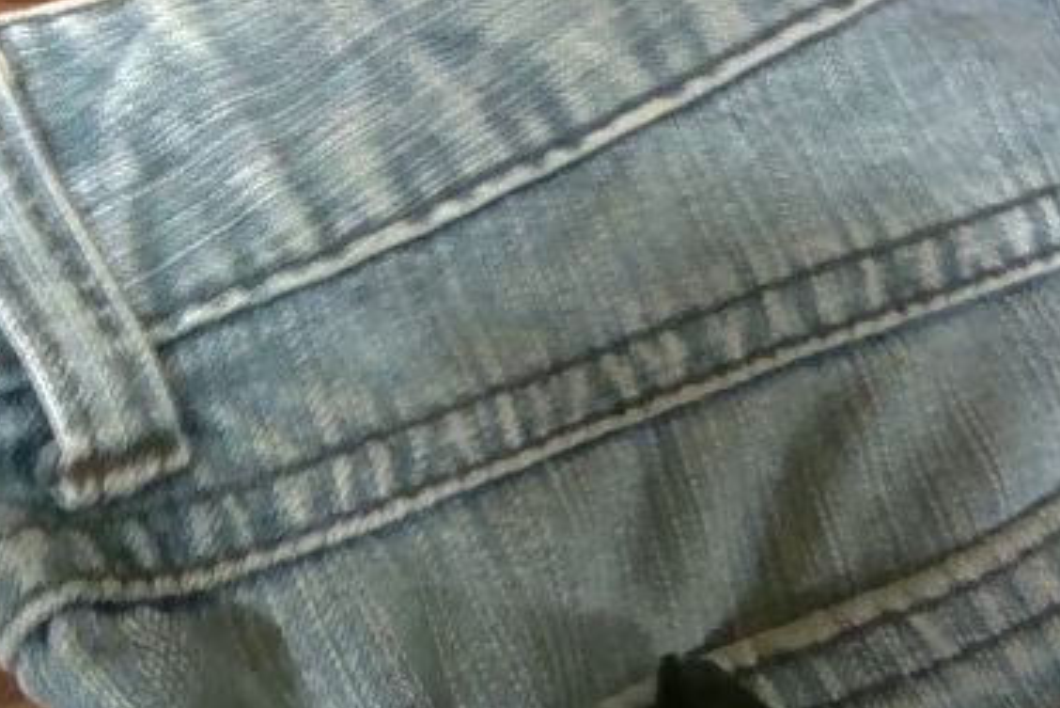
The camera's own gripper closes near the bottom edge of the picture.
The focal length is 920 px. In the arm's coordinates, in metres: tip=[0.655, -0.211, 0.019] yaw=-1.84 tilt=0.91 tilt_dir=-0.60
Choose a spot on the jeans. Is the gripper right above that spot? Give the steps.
Jeans: pixel (599, 269)
Where the gripper would land: (446, 699)
Error right in the picture ≈ 0.007 m
Error up in the picture ≈ 0.041 m
Picture right, in the arm's axes = (cos(yaw), sin(yaw)) = (cos(-1.84), sin(-1.84)) = (-0.266, -0.964)
Picture up, in the arm's axes = (-sin(yaw), cos(yaw)) = (0.964, -0.266)
Move = error right × picture right + error up × picture up = 0.007 × (-0.266, -0.964) + 0.041 × (0.964, -0.266) = (0.038, -0.018) m
Target = tip + move = (0.655, -0.211) + (0.038, -0.018) = (0.693, -0.229) m
Length of the move = √(0.038² + (-0.018)²) = 0.042 m
Lined up (within 0.02 m)? 0.042 ≥ 0.02, so no
